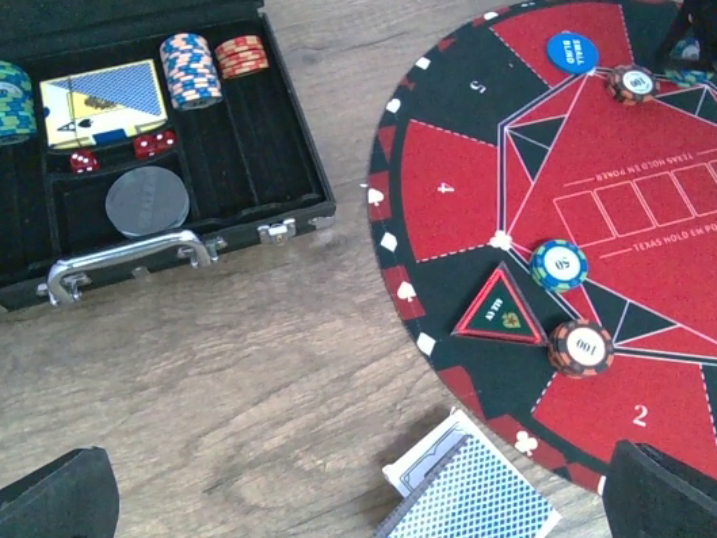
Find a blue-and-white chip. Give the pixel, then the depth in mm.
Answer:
(559, 264), 398 mm

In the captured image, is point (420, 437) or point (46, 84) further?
point (46, 84)

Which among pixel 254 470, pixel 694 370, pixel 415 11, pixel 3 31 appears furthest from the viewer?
pixel 415 11

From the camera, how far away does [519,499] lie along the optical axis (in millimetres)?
306

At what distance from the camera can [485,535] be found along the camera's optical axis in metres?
0.30

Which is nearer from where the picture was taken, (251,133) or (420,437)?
(420,437)

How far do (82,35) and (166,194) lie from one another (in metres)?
0.16

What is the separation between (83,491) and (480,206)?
0.38 m

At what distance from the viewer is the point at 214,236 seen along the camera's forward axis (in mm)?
372

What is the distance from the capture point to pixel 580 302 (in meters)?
0.40

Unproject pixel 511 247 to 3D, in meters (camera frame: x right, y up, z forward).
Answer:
(0.119, 0.017, 0.415)

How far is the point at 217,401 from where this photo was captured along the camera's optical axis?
14.09 inches

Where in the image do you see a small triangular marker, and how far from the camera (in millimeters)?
(499, 309), 389 millimeters

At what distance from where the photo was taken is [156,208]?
1.305 ft

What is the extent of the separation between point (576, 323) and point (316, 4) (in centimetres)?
38.1

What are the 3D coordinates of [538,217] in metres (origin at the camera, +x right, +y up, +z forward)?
(0.145, 0.041, 0.427)

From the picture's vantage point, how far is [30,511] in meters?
0.07

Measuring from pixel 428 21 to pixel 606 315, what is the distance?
320 mm

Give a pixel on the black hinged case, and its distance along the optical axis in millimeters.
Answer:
(122, 225), 391 millimeters

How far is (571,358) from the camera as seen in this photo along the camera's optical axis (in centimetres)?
36.3
